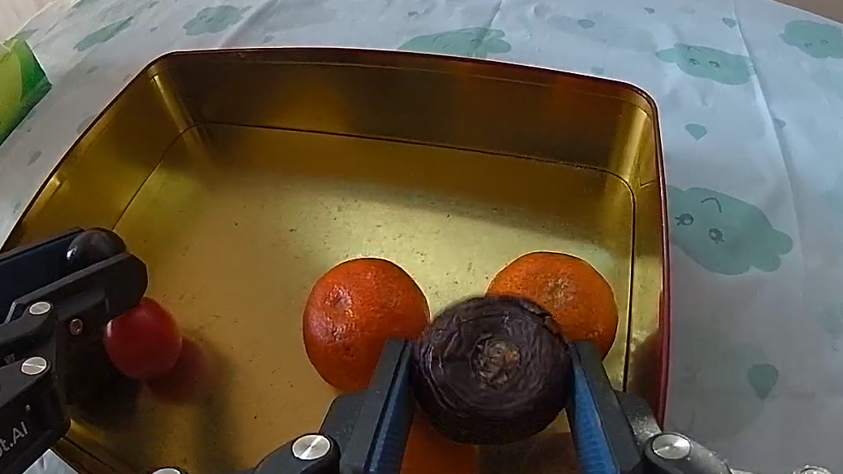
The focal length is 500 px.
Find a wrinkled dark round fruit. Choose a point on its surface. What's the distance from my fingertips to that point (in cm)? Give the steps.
Where the fingertips would meet: at (492, 362), depth ≈ 12.9 cm
Wrinkled dark round fruit: at (493, 375), depth ≈ 10.2 cm
Forward = object depth − fingertip depth = 10.2 − 12.9 = -2.7 cm
Right of the fingertips ≈ 0.0 cm
Down from the fingertips ≈ -0.5 cm
Total distance = √(forward² + right² + down²) = √((-2.7)² + 0.0² + (-0.5)²) = 2.7 cm
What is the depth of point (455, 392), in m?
0.101
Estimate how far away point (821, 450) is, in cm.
13.3
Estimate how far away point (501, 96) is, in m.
0.193
